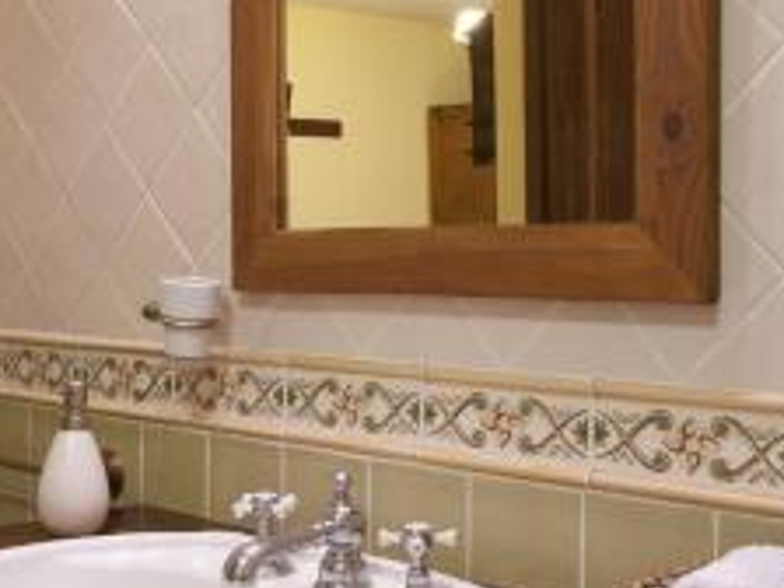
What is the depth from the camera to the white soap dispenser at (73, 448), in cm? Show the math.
Edge pixels: (73, 378), (73, 537)
Actual size across the line of sight ≈ 18.6 cm
Size in the image = 537 − 378 = 159 px
Focal length ≈ 1300 px
Depth = focal length × actual size ÷ size in the image = 1300 × 18.6 ÷ 159 = 152.1 cm
